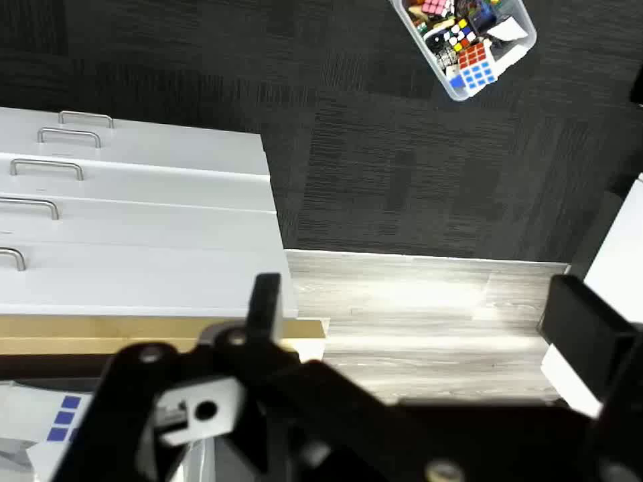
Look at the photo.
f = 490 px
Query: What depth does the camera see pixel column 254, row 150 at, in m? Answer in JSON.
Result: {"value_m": 1.13}
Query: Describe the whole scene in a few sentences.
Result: A white cabinet with metal handles and a wood-coloured edge stands on the left, next to a dark carpet that meets a pale wood-look floor. A clear plastic bin holding puzzle cubes and other small items sits on the carpet near the top. Blurry black gripper parts fill much of the bottom of the view.
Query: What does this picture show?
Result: It shows a view past a black gripper of a white drawer cabinet and a clear bin of colourful puzzle cubes on a dark carpet, with light wood-look flooring beside it.
